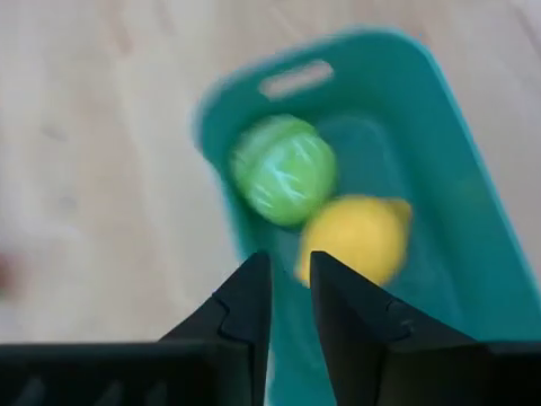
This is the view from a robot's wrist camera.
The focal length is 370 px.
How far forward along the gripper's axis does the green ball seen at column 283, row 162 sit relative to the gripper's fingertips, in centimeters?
That'd be 6.2 centimeters.

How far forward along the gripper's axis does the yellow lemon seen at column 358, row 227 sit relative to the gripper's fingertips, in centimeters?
That'd be 4.6 centimeters.

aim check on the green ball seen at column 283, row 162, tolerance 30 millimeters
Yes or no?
Yes.

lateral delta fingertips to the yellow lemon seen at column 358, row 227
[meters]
My estimate is 0.032 meters to the right.

